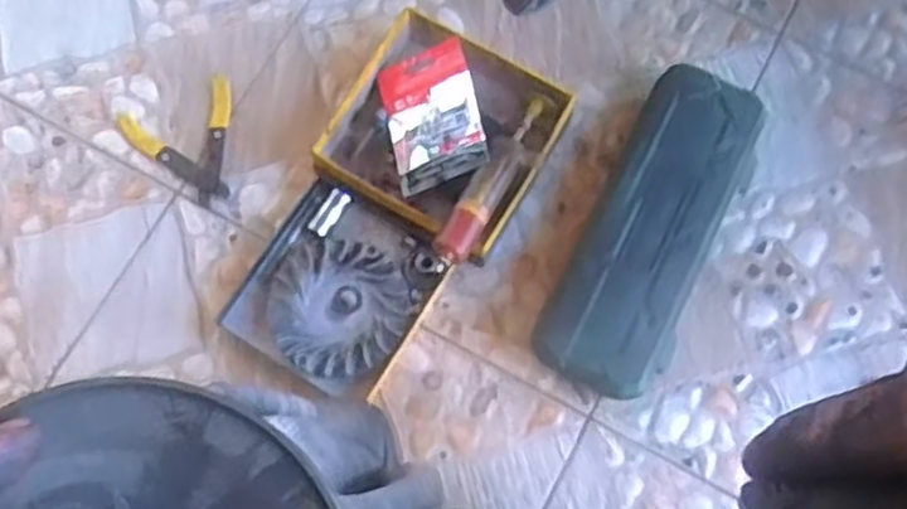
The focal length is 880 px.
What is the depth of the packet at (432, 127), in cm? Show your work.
Opposite edges: (415, 54), (447, 181)
Actual span ≈ 11.2 cm
Span in pixels = sqrt((447 - 415)^2 + (181 - 54)^2) = 131 px
Depth = focal length * actual span / span in pixels = 880 * 11.2 / 131 = 75.2 cm
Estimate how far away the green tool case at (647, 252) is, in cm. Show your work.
Opposite edges: (725, 82), (576, 381)
Actual span ≈ 28.1 cm
Span in pixels = sqrt((725 - 576)^2 + (381 - 82)^2) = 334 px
Depth = focal length * actual span / span in pixels = 880 * 28.1 / 334 = 74.0 cm
